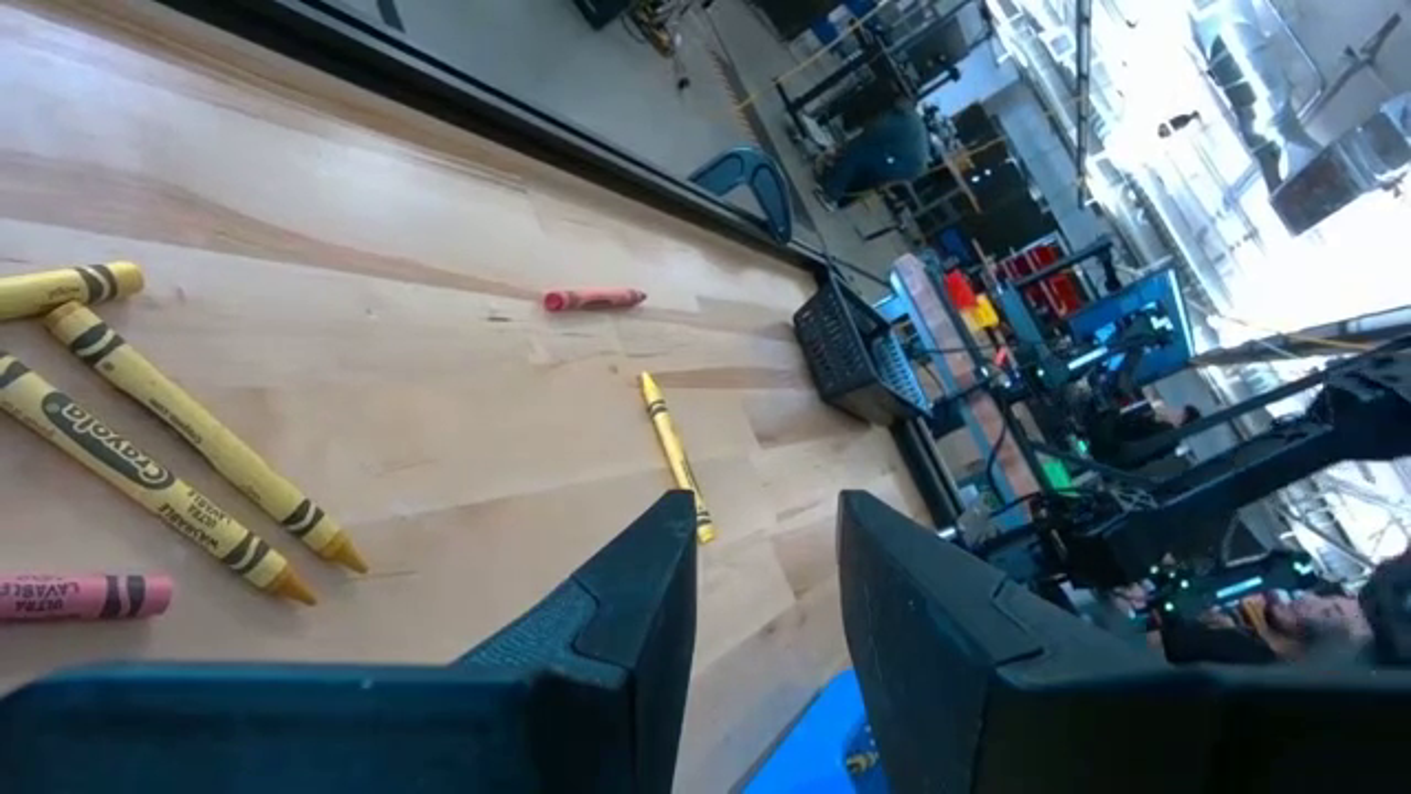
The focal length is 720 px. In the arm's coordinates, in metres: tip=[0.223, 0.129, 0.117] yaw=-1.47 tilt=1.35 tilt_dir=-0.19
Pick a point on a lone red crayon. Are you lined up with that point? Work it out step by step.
Lone red crayon: pixel (594, 298)
Going straight down, the gripper lands at: (297, 761)
Error right in the picture ≈ 0.044 m
Error up in the picture ≈ 0.243 m
Picture right, in the arm's axes = (cos(yaw), sin(yaw)) = (cos(-1.47), sin(-1.47)) = (0.101, -0.995)
Picture up, in the arm's axes = (-sin(yaw), cos(yaw)) = (0.995, 0.101)
Move = error right · picture right + error up · picture up = 0.044 · (0.101, -0.995) + 0.243 · (0.995, 0.101) = (0.246, -0.019) m
New position = tip + move = (0.223, 0.129) + (0.246, -0.019) = (0.469, 0.110) m
Length of the move = √(0.246² + (-0.019)²) = 0.247 m
Lined up (within 0.02 m)? 0.247 ≥ 0.02, so no
